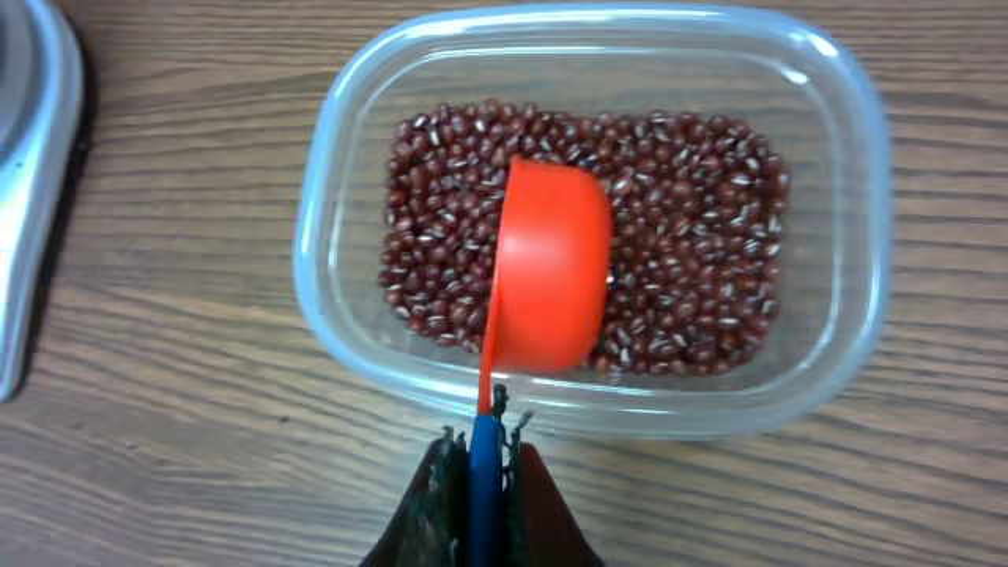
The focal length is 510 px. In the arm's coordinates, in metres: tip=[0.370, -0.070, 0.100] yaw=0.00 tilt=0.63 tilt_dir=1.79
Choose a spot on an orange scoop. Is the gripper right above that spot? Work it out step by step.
Orange scoop: at (547, 296)
Where the gripper would land: (540, 422)
Gap right in the picture ~ 0.008 m
Gap up in the picture ~ 0.036 m
Picture right, in the arm's axes = (cos(yaw), sin(yaw)) = (cos(0.00), sin(0.00)) = (1.000, 0.000)
Picture up, in the arm's axes = (-sin(yaw), cos(yaw)) = (0.000, 1.000)
Move = gap right * picture right + gap up * picture up = 0.008 * (1.000, 0.000) + 0.036 * (0.000, 1.000) = (0.008, 0.036) m
Goal = tip + move = (0.370, -0.070) + (0.008, 0.036) = (0.378, -0.034) m
Distance to move = sqrt(0.008**2 + 0.036**2) = 0.037 m
Lined up (within 0.02 m)? 0.037 >= 0.02, so no
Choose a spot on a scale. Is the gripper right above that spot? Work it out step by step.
Scale: at (40, 49)
Where the gripper would land: (540, 422)
Gap right in the picture ~ -0.249 m
Gap up in the picture ~ 0.176 m
Picture right, in the arm's axes = (cos(yaw), sin(yaw)) = (cos(0.00), sin(0.00)) = (1.000, 0.000)
Picture up, in the arm's axes = (-sin(yaw), cos(yaw)) = (0.000, 1.000)
Move = gap right * picture right + gap up * picture up = -0.249 * (1.000, 0.000) + 0.176 * (0.000, 1.000) = (-0.249, 0.176) m
Goal = tip + move = (0.370, -0.070) + (-0.249, 0.176) = (0.121, 0.106) m
Distance to move = sqrt((-0.249)**2 + 0.176**2) = 0.305 m
Lined up (within 0.02 m)? 0.305 >= 0.02, so no
